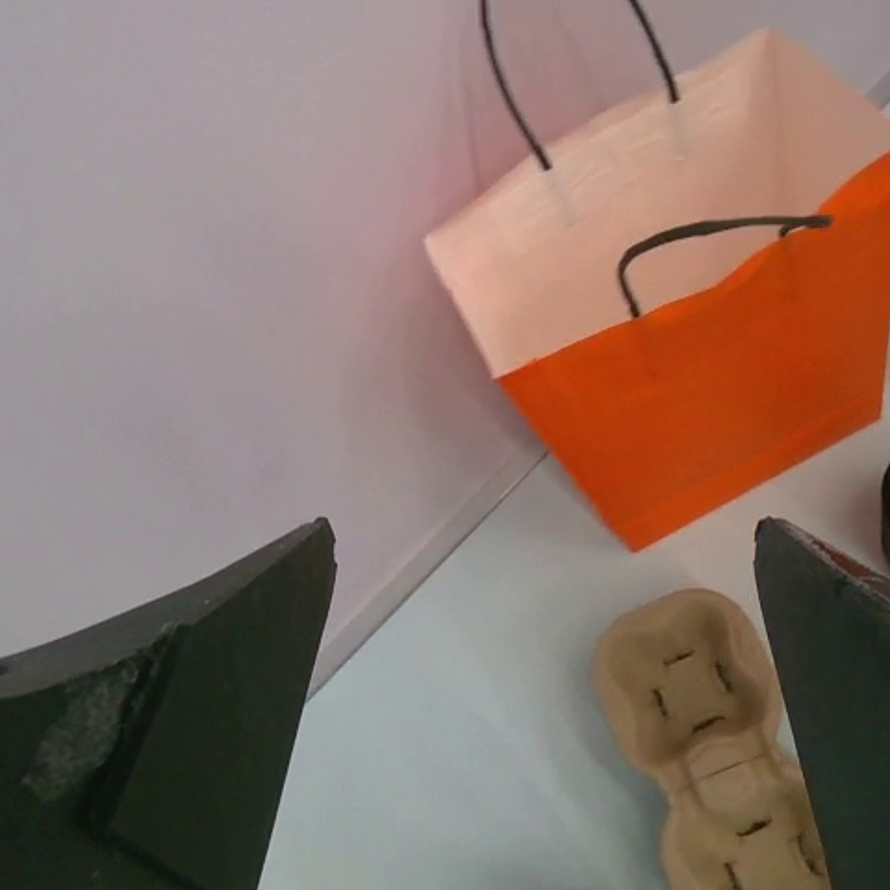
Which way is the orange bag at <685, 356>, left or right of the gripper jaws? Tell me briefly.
Looks like right.

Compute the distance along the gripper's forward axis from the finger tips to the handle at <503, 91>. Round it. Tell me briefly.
Something like 34cm.

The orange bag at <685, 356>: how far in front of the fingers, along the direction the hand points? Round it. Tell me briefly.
Approx. 18cm.

